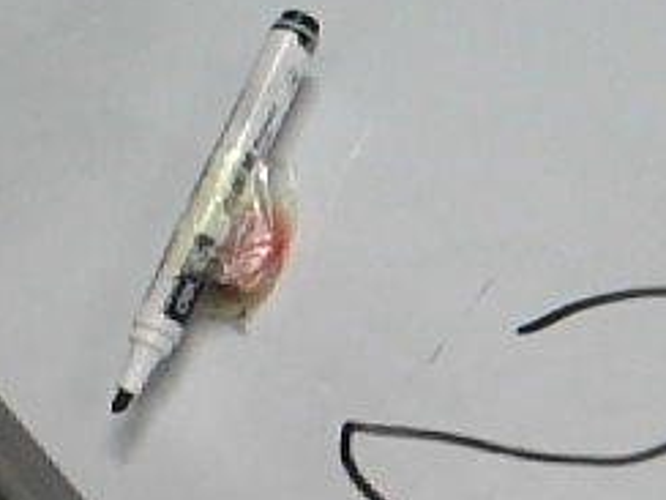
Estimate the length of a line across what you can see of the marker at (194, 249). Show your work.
True span ~ 13.5 cm
Edge pixels: (118, 410), (305, 15)
Span in the image = sqrt((305 - 118)**2 + (410 - 15)**2) = 437 px
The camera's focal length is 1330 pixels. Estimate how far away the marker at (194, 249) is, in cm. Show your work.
Distance = focal length * true span / span in the image = 1330 * 13.5 / 437 = 41.1 cm
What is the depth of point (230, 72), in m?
0.453
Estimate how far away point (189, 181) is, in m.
0.439
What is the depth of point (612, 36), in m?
0.363
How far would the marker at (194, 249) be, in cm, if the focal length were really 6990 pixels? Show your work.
Distance = focal length * true span / span in the image = 6990 * 13.5 / 437 = 215.9 cm
